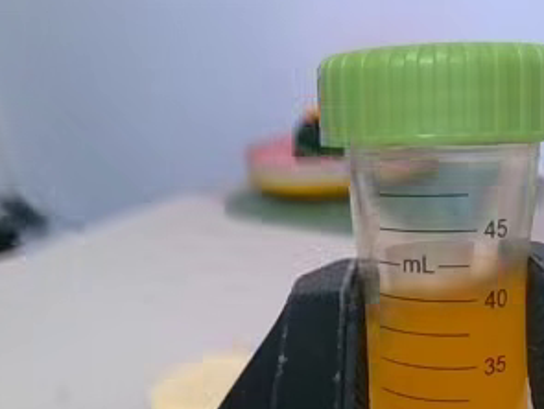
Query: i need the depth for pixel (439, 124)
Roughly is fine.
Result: ~3 inches
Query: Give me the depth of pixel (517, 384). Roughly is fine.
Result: ~4 inches
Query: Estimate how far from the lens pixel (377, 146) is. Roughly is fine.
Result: ~4 inches
